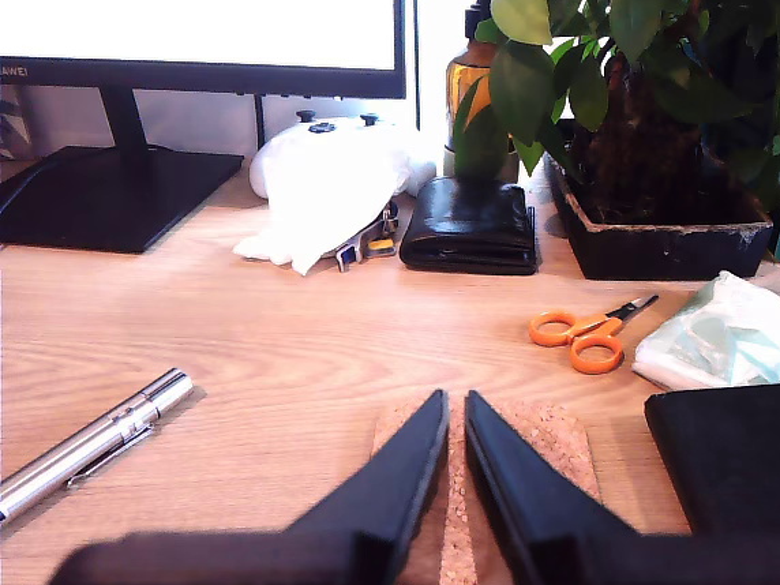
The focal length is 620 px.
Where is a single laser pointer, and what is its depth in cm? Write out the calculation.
Pixel: (94, 443)
Edge pixels: (80, 430), (103, 464)
Size in pixels = √((103 - 80)² + (464 - 430)²) = 41 px
Real size ≈ 1.8 cm
Depth = focal length · real size / size in pixels = 620 · 1.8 / 41 = 27.2 cm
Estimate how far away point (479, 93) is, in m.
0.442
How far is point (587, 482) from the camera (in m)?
0.265
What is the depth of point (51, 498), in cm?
26.1
